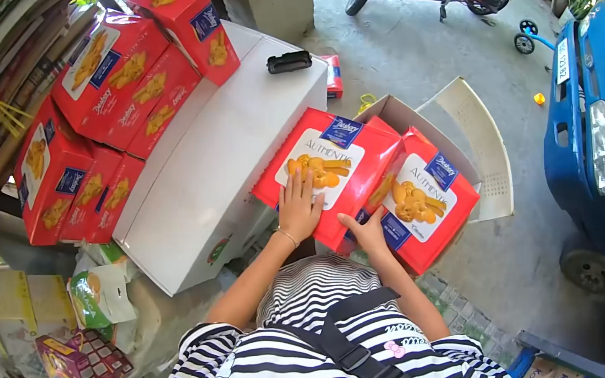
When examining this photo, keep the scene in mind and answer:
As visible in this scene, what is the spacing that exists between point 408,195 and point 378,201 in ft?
0.362

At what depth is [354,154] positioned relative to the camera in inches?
21.01

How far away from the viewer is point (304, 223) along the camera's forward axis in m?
0.492

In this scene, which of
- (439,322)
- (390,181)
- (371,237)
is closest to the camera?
(439,322)

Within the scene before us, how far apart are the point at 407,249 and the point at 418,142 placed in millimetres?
270

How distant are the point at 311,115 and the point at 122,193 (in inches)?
21.40

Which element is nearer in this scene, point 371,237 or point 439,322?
point 439,322

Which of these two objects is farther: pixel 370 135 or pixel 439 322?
pixel 370 135

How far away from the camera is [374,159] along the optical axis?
1.660 feet

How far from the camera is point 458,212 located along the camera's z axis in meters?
0.565

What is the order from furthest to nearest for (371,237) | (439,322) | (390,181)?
(390,181)
(371,237)
(439,322)

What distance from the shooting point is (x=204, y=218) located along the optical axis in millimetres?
571

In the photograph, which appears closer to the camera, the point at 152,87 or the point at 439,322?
the point at 439,322

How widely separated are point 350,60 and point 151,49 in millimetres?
1397

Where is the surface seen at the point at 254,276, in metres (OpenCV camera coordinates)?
(-0.083, 0.151, 0.422)

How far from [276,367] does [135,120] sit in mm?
580

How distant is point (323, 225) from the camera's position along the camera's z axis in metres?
0.509

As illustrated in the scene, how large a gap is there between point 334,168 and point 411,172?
0.667 feet

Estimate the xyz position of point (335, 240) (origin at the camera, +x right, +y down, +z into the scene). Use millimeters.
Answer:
(63, 100, 488)

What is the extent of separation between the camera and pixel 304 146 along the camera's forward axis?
60.1 centimetres

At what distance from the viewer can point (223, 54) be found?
52.1 centimetres

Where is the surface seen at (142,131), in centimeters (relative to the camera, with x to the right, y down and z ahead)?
(-40.0, -14.3, 54.3)

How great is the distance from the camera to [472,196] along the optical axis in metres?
0.565
